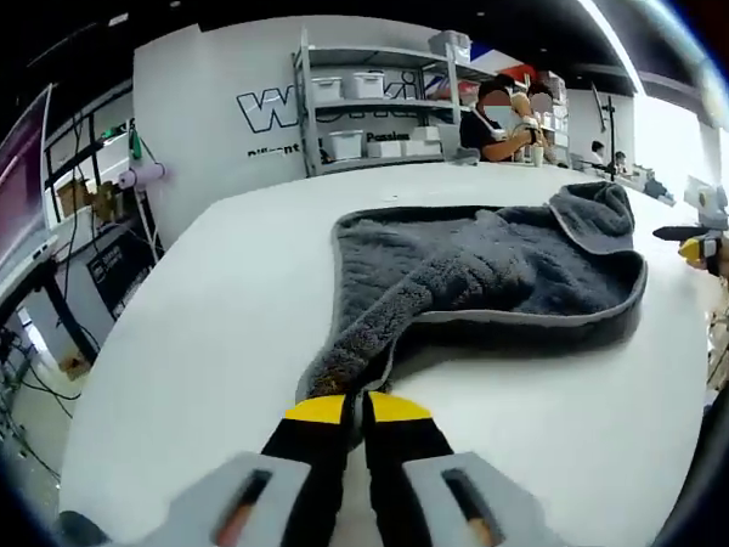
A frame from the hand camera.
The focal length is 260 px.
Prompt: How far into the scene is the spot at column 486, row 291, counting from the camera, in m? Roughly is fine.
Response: 0.16 m

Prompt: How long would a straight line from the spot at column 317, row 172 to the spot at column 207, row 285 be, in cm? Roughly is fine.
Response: 226 cm

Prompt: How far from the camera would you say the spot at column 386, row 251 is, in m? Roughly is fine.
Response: 0.27 m

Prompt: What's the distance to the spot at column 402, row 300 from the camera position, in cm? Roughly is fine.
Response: 15 cm

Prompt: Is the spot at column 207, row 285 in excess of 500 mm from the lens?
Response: no

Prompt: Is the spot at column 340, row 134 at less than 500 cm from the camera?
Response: yes

